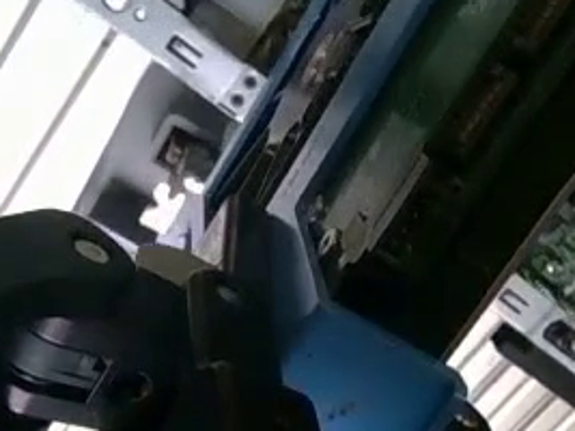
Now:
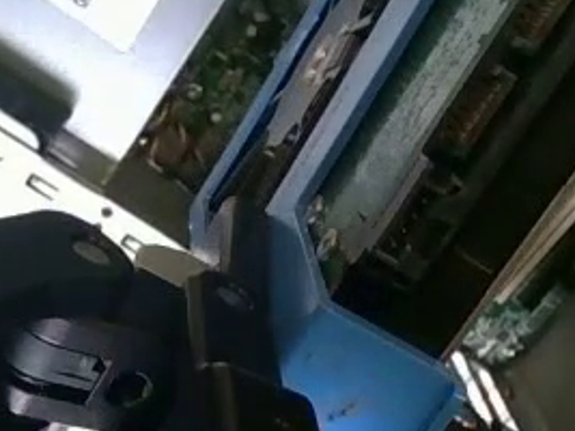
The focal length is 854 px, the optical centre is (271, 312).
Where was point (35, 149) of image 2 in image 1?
[181, 10]
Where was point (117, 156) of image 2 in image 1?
[257, 31]
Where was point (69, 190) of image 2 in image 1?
[213, 58]
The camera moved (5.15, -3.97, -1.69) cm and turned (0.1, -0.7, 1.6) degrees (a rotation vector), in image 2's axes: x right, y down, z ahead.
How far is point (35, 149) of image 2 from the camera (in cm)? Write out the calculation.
In image 1: (181, 10)
Lens distortion: small
Corrected for the turn = (181, 10) rotated by (-0.1, 0.7, -1.6) degrees = (183, 15)
Parallax in x = 183 - 35 = 148 px
Pixels from centre = 183 - 271 = -88 px
Depth = (focal length · move right - pixels from centre · move ahead) / parallax = (854 · 5.15 - (-88) · (-1.69)) / 148 = (4398.1 - 148.72) / 148 = 4249.38 / 148 = 28.7 cm
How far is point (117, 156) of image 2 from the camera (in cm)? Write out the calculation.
In image 1: (257, 31)
Lens distortion: small
Corrected for the turn = (257, 31) rotated by (-0.1, 0.7, -1.6) degrees = (260, 33)
Parallax in x = 260 - 117 = 143 px
Pixels from centre = 260 - 271 = -11 px
Depth = (focal length · move right - pixels from centre · move ahead) / parallax = (854 · 5.15 - (-11) · (-1.69)) / 143 = (4398.1 - 18.59) / 143 = 4379.51 / 143 = 30.6 cm
